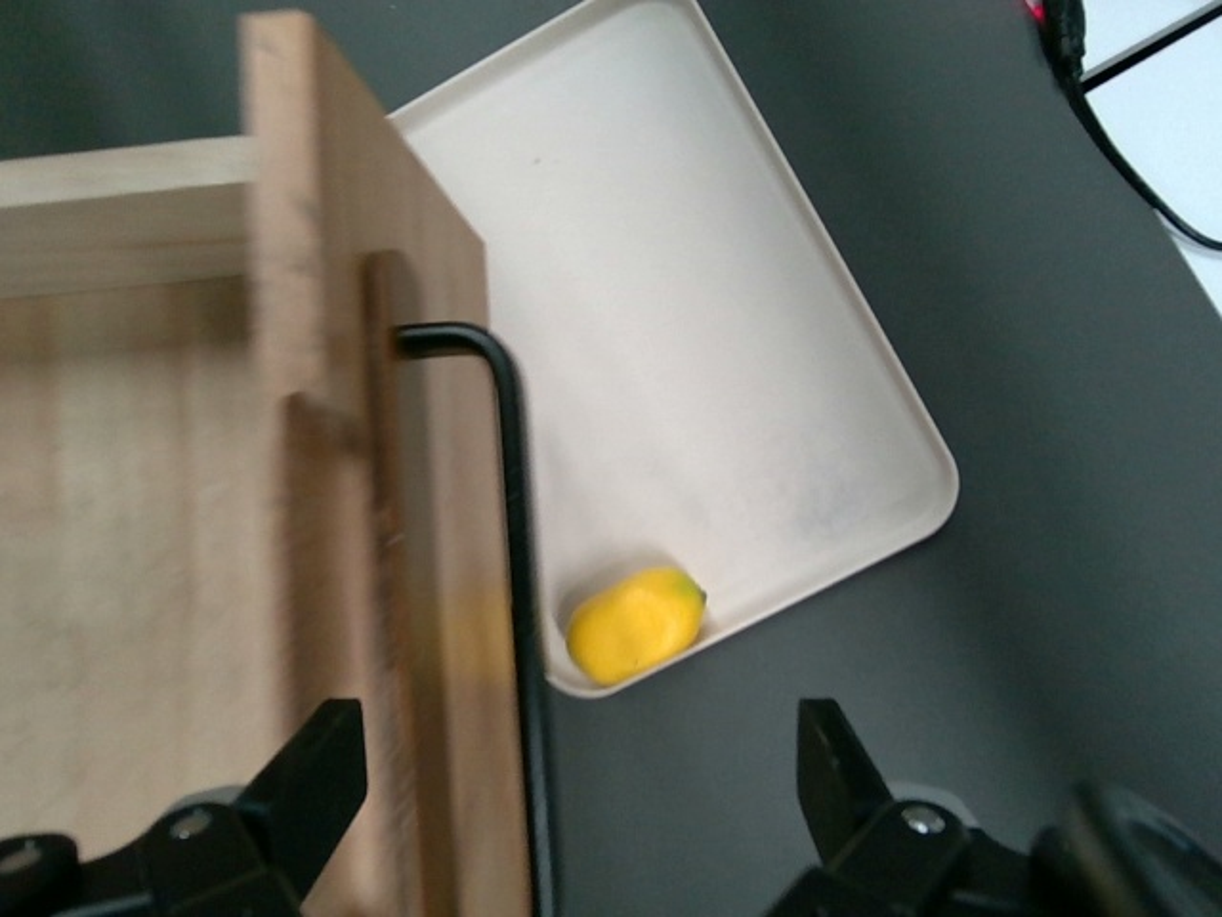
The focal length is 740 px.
Operator: Could you tell me the width of the yellow lemon at x=638, y=621 in metres?
Robot: 0.047
Operator: Measure the yellow lemon at x=638, y=621 for me, longest side. Measure in metres.
Robot: 0.081
Operator: Depth of the yellow lemon at x=638, y=621 from the viewer in metres?
Robot: 0.398
